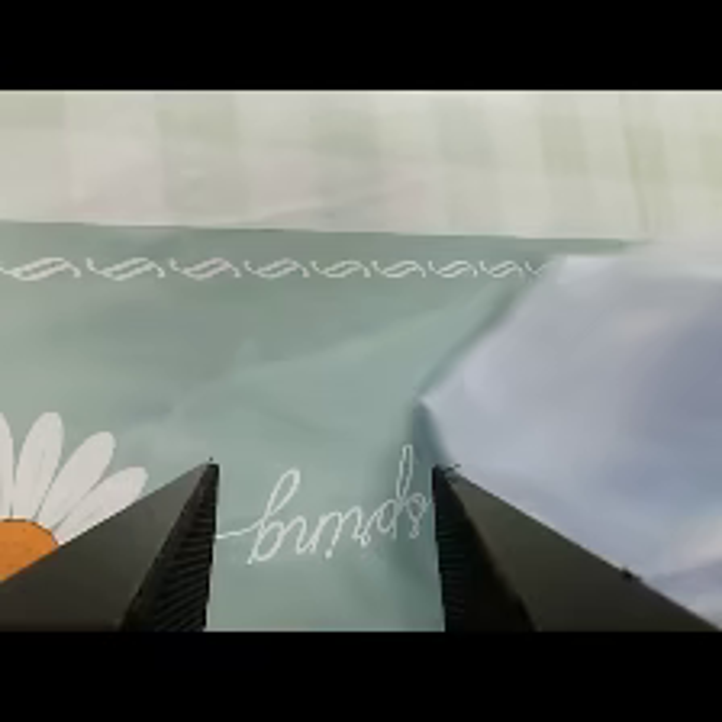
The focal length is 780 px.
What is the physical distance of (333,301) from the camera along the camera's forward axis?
0.368 m

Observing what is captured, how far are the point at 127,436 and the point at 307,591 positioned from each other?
0.103 m

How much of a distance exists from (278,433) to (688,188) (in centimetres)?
35.4

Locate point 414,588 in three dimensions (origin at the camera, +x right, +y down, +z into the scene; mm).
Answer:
(37, 101, 365)

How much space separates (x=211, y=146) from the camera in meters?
0.347

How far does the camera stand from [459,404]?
15.62 inches

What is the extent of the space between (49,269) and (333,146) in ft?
0.501

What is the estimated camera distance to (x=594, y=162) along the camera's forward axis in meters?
0.479

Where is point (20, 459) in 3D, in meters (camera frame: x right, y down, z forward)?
(-0.117, 0.032, 0.287)

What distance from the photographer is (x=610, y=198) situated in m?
0.482

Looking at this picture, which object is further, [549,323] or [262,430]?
[549,323]

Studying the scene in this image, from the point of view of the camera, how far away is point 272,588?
0.329m

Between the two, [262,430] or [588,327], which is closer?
[262,430]

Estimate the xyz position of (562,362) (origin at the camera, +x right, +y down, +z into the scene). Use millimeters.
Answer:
(128, -6, 440)

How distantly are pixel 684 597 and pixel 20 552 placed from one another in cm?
36.9

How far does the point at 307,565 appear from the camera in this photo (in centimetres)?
33.9

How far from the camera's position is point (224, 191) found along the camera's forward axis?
34.7cm

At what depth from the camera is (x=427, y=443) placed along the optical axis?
382mm

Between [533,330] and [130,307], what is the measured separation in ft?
0.739

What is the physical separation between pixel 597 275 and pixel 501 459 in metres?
0.140

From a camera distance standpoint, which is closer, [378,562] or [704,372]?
[378,562]
